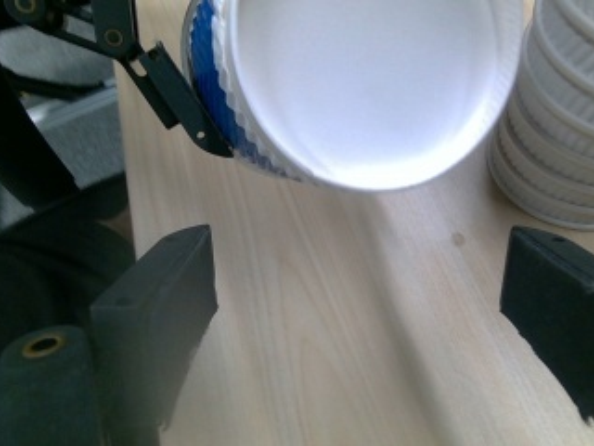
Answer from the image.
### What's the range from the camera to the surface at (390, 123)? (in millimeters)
About 82 mm.

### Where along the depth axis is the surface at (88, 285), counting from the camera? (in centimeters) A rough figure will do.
Close to 29 cm.

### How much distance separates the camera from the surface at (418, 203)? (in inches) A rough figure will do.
8 in or so.

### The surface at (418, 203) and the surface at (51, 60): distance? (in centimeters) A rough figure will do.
About 149 cm apart.

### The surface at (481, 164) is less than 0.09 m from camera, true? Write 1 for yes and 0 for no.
0

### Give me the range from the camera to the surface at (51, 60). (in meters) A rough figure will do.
About 1.32 m.

